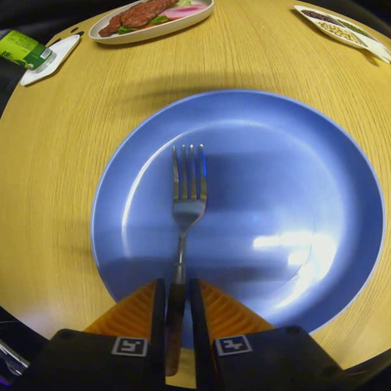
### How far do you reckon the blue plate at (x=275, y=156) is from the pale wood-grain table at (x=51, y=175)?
21.3 cm.

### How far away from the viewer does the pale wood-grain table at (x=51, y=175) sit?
18.5 cm.

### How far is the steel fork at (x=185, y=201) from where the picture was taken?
14.1 cm.

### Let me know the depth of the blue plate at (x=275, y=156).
13.4 cm.

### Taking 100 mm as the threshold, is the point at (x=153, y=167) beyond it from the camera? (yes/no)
Yes.

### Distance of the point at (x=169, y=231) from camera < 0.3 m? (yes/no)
Yes.

